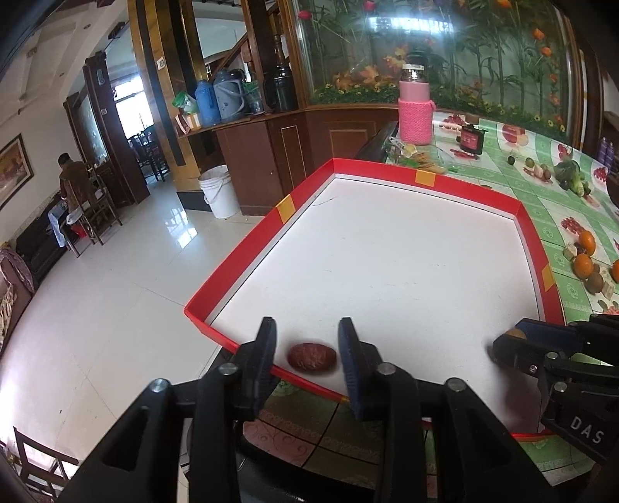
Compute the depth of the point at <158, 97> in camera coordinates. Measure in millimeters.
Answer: 1314 millimeters
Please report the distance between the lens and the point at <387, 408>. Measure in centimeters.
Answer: 6.0 centimeters
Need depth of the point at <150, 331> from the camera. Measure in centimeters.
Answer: 107.1 centimeters
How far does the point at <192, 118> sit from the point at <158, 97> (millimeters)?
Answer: 478 millimeters
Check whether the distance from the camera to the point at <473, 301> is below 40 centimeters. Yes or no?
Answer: yes
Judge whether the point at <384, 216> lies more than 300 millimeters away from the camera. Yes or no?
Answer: no
